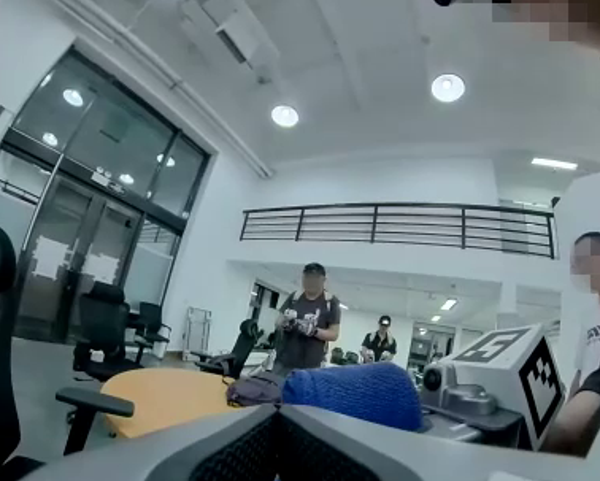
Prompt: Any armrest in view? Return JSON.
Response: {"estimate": true}

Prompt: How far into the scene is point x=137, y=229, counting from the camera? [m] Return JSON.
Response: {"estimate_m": 3.69}

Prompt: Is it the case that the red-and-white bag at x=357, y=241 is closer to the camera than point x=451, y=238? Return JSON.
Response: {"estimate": null}

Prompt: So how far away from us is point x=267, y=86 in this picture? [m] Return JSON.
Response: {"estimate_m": 4.38}

